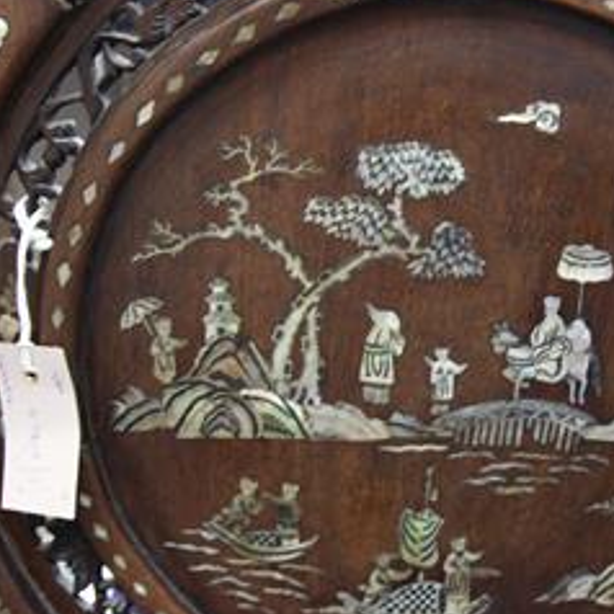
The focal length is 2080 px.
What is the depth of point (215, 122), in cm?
80.5
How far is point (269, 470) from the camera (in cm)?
85.9
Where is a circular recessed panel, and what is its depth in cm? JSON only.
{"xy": [442, 346], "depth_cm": 84.5}
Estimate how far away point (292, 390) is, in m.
0.846
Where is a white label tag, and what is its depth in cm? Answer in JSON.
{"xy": [37, 429], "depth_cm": 83.1}
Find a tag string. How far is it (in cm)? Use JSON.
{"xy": [24, 264], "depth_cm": 81.0}
